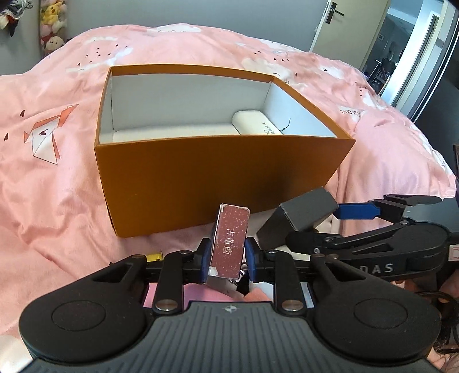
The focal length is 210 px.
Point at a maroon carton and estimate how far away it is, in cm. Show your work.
Position in the image: (229, 244)
Endpoints: (223, 278), (234, 205)
Size in pixels = sqrt((234 - 223)^2 + (278 - 205)^2) = 74 px
Real size: about 5.3 cm
Depth = focal length * real size / size in pixels = 210 * 5.3 / 74 = 15.0 cm
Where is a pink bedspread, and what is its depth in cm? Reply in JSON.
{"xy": [57, 172], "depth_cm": 22.2}
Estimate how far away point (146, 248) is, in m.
0.21
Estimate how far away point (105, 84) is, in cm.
20.3
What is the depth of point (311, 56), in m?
0.97
